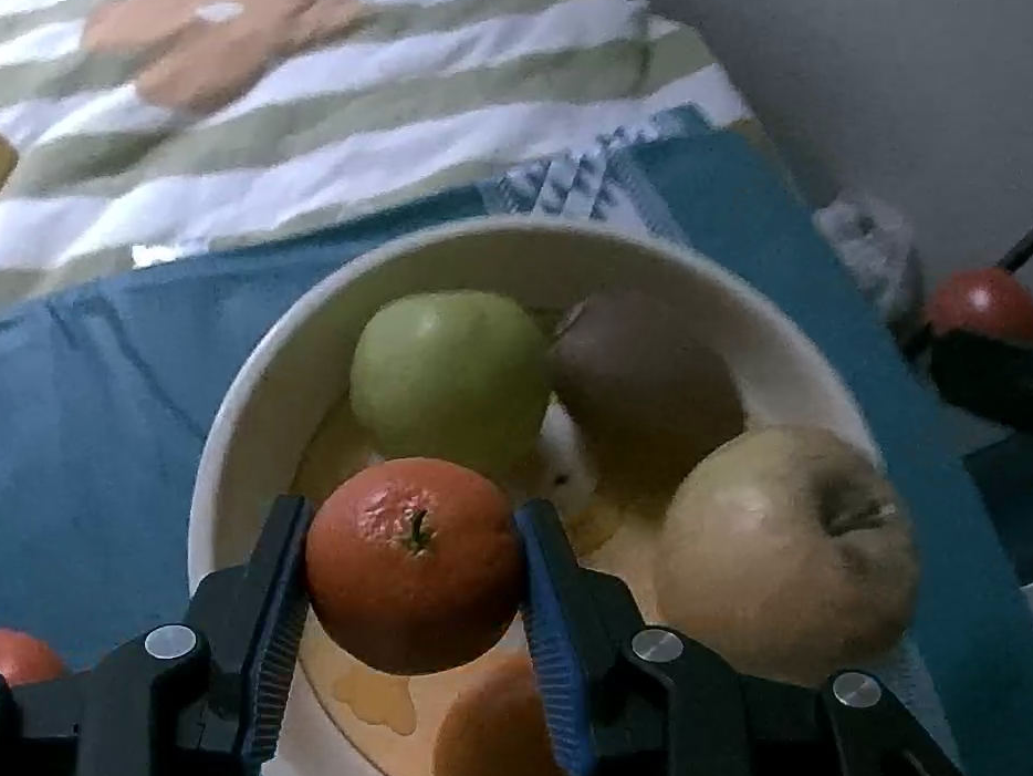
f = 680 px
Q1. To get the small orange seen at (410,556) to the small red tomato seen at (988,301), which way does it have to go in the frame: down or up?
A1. Up.

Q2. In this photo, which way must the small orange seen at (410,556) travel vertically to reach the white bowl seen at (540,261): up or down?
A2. Up.

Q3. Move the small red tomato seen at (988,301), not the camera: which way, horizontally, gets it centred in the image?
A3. Left.

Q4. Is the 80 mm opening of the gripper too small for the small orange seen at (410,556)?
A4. Nope.

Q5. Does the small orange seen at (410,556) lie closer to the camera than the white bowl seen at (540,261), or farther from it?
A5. Closer.

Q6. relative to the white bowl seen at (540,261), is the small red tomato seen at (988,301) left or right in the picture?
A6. Right.

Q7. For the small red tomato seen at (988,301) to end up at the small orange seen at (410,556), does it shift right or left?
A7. Left.

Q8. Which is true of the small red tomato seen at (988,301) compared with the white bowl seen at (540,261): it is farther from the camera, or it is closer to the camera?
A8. Closer.

